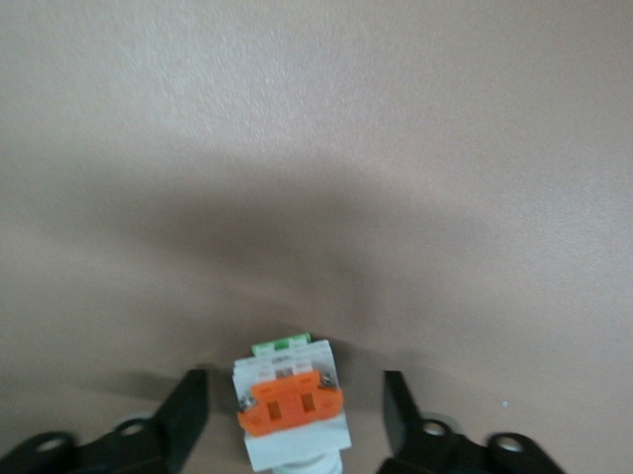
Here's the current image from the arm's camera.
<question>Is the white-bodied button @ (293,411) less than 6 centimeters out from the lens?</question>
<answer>no</answer>
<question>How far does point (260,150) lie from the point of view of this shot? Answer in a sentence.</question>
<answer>The distance from the camera to point (260,150) is 13.9 centimeters.</answer>
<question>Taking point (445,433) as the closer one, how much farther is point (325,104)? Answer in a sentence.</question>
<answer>Along the optical axis, point (325,104) is offset behind point (445,433) by 3.1 centimeters.</answer>
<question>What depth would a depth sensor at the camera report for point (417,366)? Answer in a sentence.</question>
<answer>From the lens, point (417,366) is about 17.0 centimeters away.</answer>
